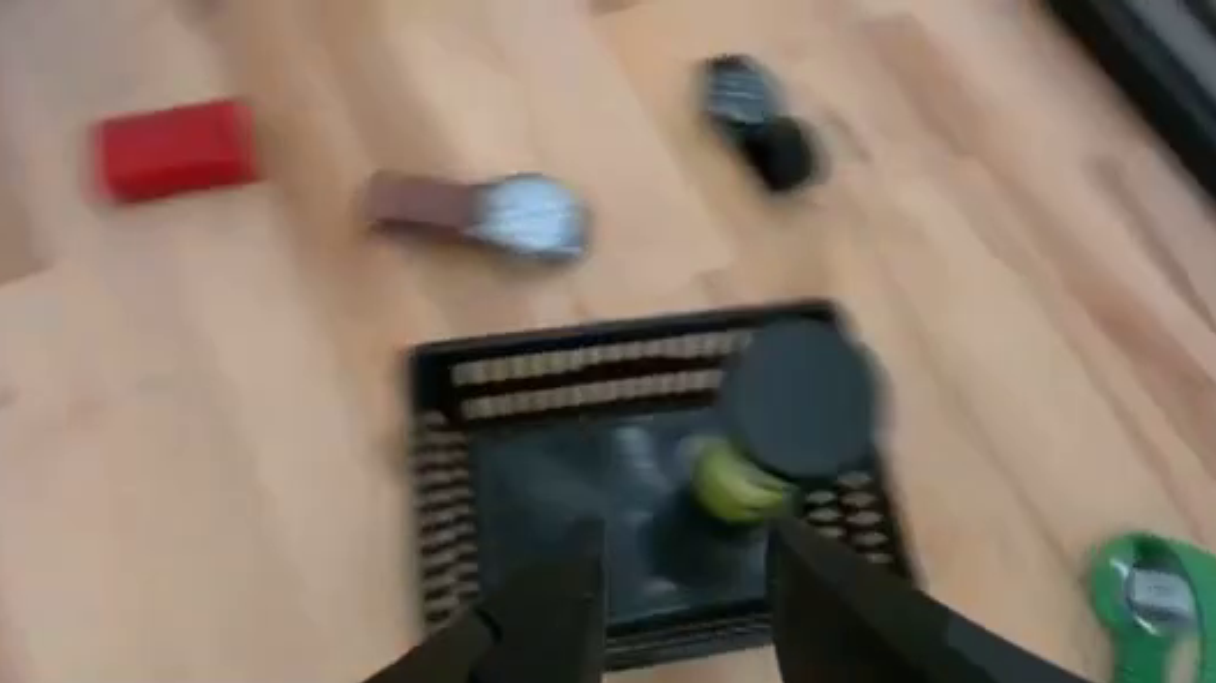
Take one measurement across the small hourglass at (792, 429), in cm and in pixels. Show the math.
Real size ≈ 4.2 cm
Edge pixels: (718, 405), (870, 455)
Apparent size = √((870 − 718)² + (455 − 405)²) = 160 px
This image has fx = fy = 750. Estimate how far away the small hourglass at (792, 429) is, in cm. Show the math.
Depth = focal length × real size ÷ apparent size = 750 × 4.2 ÷ 160 = 19.7 cm
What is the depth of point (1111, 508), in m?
0.306
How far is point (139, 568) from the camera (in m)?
0.274
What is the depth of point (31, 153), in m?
0.328
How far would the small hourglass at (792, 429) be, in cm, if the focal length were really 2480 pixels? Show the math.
Depth = focal length × real size ÷ apparent size = 2480 × 4.2 ÷ 160 = 65.1 cm
